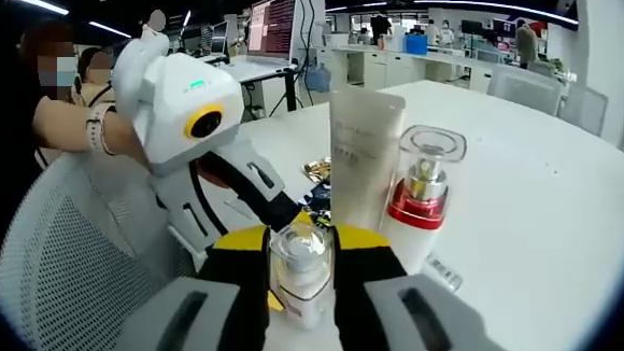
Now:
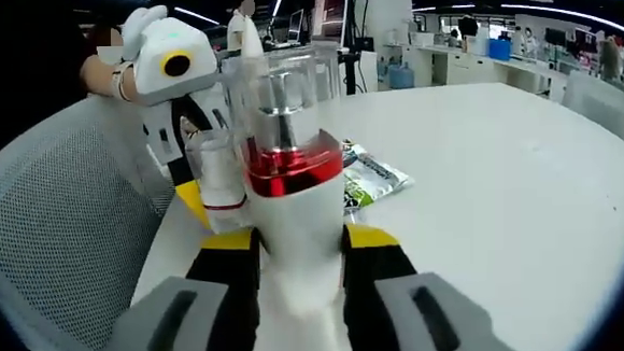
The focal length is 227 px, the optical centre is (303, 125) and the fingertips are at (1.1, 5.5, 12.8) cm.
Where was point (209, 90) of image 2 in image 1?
[233, 141]
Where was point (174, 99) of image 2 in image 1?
[194, 160]
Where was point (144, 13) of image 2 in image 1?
[142, 48]
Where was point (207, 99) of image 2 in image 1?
[234, 152]
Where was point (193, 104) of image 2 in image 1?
[219, 161]
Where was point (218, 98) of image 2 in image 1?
[247, 148]
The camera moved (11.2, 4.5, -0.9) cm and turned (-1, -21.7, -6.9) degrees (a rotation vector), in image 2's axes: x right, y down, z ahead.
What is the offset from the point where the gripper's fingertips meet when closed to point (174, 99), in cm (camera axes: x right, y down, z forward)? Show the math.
Match in image 1: (194, 160)
Lens distortion: too large to triangulate
Depth ≈ 19.0 cm
Right of the camera ≈ -12.2 cm
Down from the camera ≈ -2.5 cm
Offset = (right, down, depth) - fingertips = (-12.2, -2.5, 19.0) - (1.1, 5.5, 12.8) = (-13.3, -8.0, 6.2) cm
Between the fingers? no
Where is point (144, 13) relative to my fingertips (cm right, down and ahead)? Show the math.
Match in image 1: (142, 48)
Lens distortion: too large to triangulate
Depth ≈ 15.9 cm
Right of the camera ≈ -15.3 cm
Down from the camera ≈ -10.8 cm
Offset = (right, down, depth) - fingertips = (-15.3, -10.8, 15.9) - (1.1, 5.5, 12.8) = (-16.4, -16.3, 3.1) cm
Between the fingers? no
